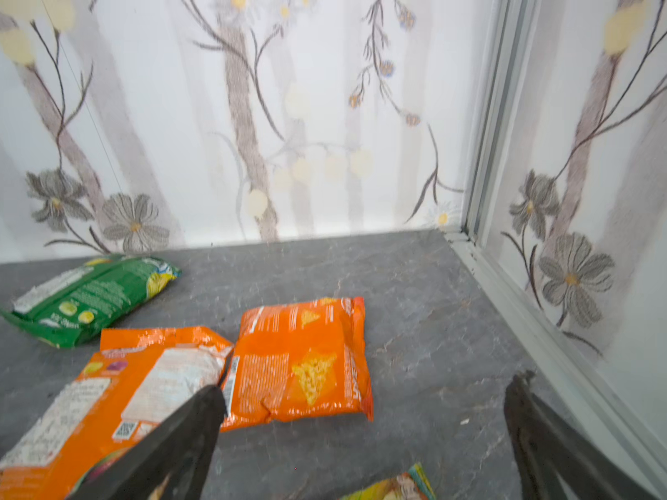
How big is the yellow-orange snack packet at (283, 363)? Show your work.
True span ~ 11.9 cm
Endpoints: (230, 367), (364, 358)
Span in the image = sqrt((364 - 230)**2 + (367 - 358)**2) = 134 px
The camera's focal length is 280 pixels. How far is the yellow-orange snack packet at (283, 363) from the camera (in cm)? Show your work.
Distance from the camera = focal length * true span / span in the image = 280 * 11.9 / 134 = 24.9 cm
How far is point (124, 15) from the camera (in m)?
0.36
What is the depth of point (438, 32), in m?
0.42
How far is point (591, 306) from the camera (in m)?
0.33
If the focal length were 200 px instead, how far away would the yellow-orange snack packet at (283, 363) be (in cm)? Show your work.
Distance from the camera = focal length * true span / span in the image = 200 * 11.9 / 134 = 17.8 cm
